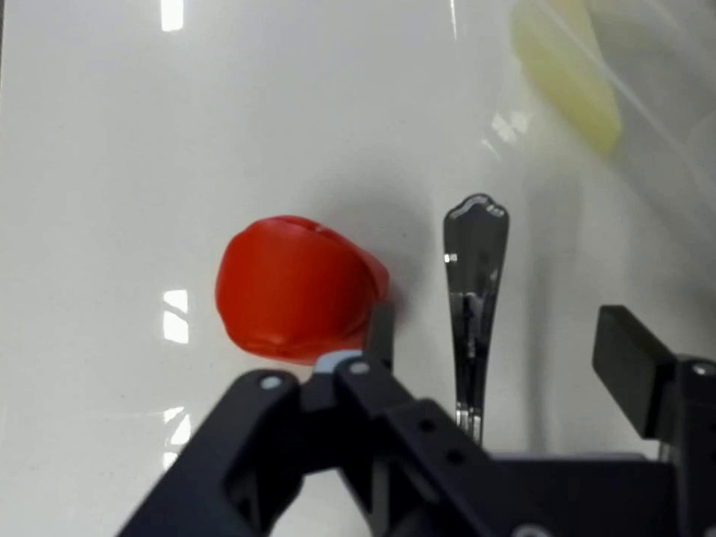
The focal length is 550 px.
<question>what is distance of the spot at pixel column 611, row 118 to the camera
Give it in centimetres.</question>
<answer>About 20.9 cm.</answer>
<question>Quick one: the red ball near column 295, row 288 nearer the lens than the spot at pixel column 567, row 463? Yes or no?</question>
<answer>No.</answer>
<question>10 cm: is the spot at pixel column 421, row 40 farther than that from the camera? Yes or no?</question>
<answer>Yes.</answer>
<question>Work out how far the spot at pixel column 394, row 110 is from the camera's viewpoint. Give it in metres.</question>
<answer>About 0.229 m.</answer>
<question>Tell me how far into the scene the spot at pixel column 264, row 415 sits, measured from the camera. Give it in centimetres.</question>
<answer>About 10.5 cm.</answer>
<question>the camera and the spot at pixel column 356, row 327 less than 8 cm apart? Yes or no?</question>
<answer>No.</answer>
